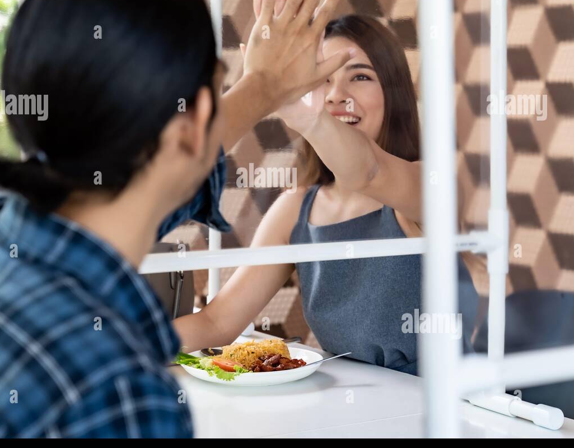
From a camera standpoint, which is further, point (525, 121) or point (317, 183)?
point (317, 183)

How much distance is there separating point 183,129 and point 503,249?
737mm

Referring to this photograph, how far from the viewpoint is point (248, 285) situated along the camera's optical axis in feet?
6.21

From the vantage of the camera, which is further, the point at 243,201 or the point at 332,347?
the point at 332,347

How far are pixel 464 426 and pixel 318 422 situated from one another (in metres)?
0.25

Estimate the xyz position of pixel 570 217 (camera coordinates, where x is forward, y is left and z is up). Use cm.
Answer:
(112, -42, 1)

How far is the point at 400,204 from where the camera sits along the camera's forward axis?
4.74 feet

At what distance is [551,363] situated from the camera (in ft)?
2.53

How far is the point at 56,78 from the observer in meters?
0.67

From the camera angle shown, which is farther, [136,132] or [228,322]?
[228,322]

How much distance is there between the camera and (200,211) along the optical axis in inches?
43.8

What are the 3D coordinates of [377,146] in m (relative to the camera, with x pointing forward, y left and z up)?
(1.39, -0.17, 0.14)

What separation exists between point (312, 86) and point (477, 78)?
0.91 ft

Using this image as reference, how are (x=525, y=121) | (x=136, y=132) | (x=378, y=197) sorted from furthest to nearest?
(x=378, y=197) > (x=525, y=121) > (x=136, y=132)

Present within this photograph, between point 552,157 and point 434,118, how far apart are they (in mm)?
546

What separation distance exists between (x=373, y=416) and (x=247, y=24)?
734 millimetres

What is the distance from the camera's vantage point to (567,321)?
3.76 feet

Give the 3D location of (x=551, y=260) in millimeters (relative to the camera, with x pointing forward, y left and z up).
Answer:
(1178, -409, -56)

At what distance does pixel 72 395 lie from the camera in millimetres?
592

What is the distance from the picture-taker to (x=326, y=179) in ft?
4.83

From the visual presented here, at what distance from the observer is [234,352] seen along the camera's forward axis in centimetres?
159

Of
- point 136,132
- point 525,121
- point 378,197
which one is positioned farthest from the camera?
point 378,197

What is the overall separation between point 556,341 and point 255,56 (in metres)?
0.68
